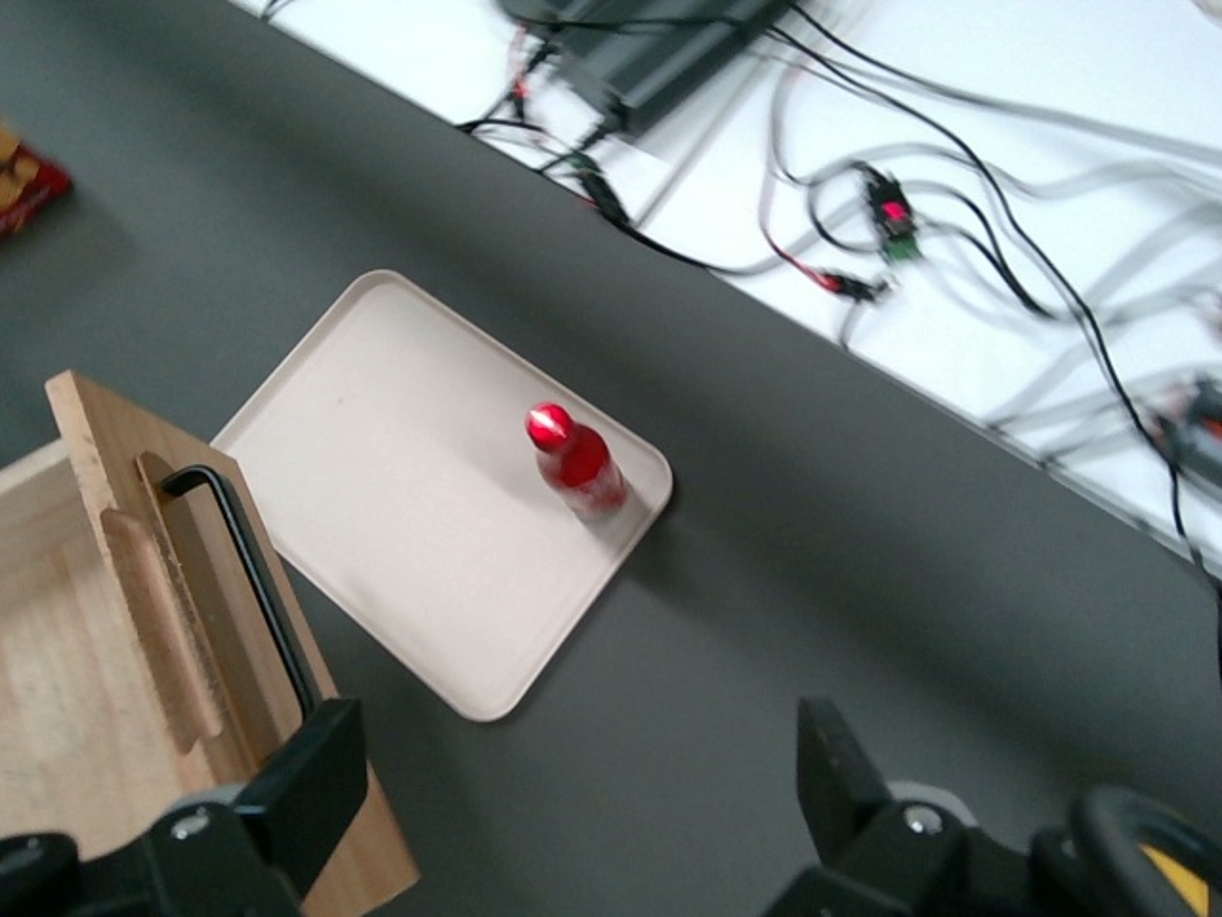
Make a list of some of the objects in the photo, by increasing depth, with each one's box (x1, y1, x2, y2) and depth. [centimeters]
1. wooden drawer: [0, 373, 418, 915]; 35.1 cm
2. red bottle: [527, 403, 628, 518]; 50.6 cm
3. beige tray: [214, 271, 672, 720]; 68.0 cm

